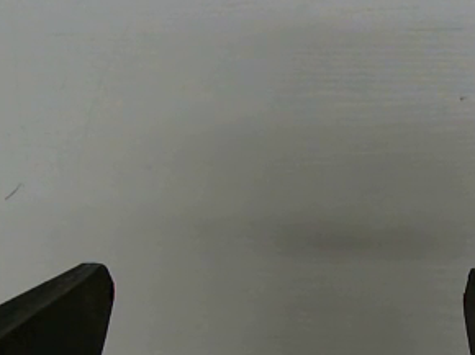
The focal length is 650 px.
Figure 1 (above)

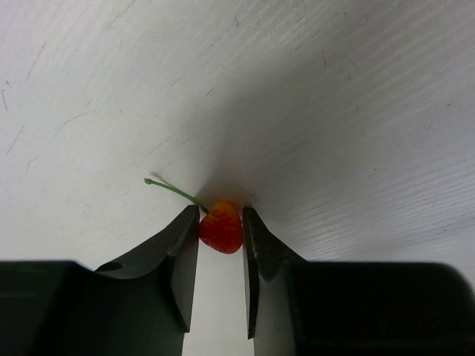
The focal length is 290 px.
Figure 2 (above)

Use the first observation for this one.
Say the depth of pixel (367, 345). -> About 30.7 cm.
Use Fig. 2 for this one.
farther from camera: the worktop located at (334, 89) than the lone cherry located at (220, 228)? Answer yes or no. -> No.
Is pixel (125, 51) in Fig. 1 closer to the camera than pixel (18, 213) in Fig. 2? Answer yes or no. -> No.
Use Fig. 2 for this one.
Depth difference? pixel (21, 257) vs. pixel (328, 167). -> About 10.9 cm.
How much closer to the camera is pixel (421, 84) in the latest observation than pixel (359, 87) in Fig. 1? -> 18.5 cm.
